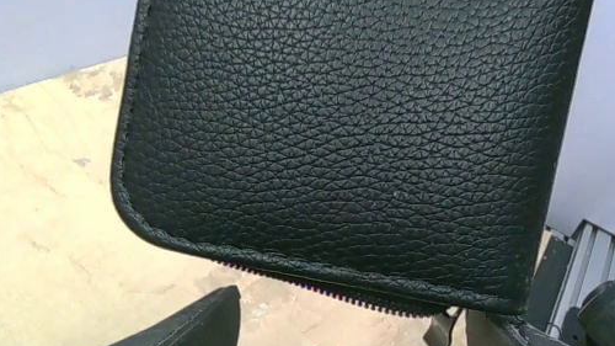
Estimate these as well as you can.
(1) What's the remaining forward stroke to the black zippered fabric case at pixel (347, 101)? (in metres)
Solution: approx. 0.006 m
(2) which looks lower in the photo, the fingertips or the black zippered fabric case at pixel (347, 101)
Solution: the fingertips
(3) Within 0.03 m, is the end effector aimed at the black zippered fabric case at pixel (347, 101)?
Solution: no
